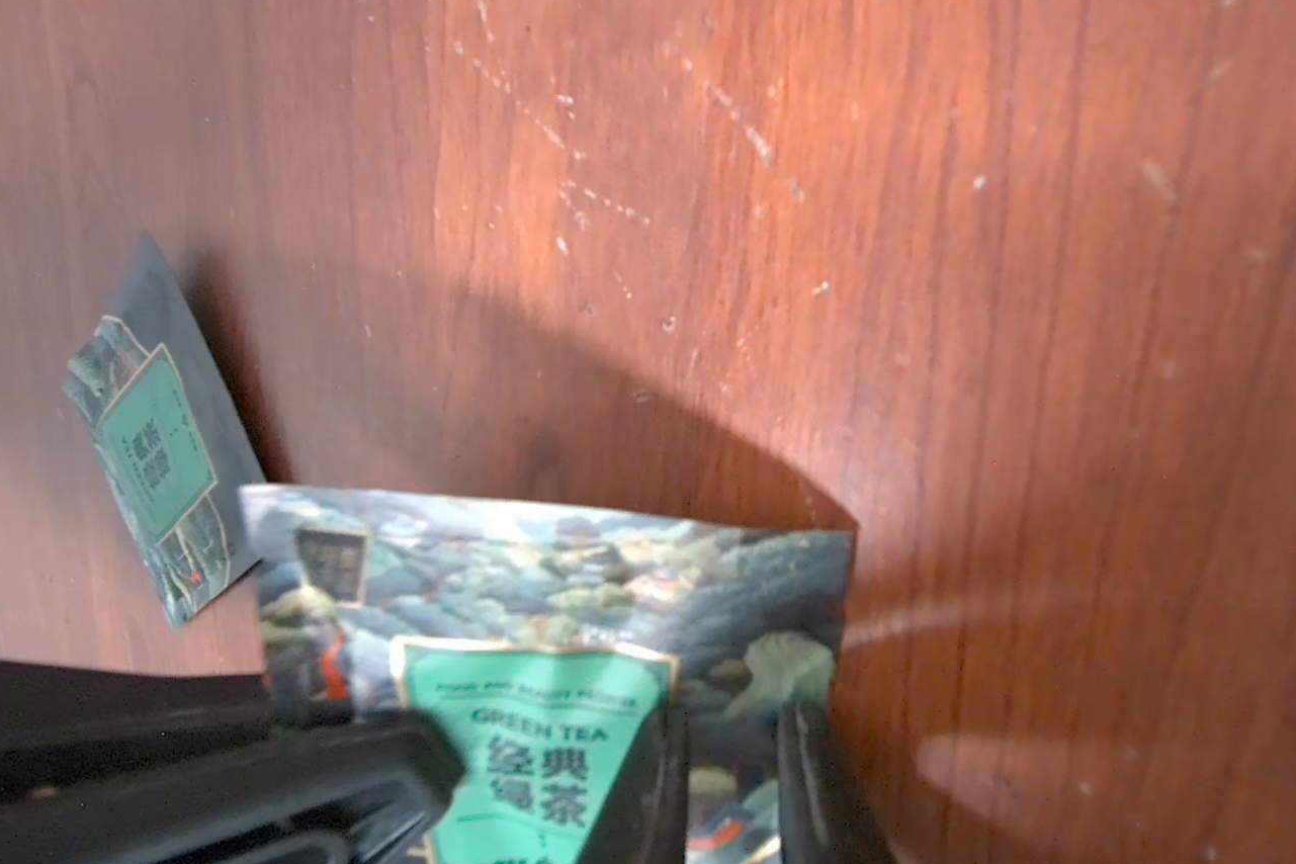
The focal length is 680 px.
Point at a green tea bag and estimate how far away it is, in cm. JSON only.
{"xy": [147, 394], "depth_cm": 18.1}
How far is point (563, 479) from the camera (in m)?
0.114
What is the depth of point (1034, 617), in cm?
7.9
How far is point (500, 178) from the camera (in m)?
0.112
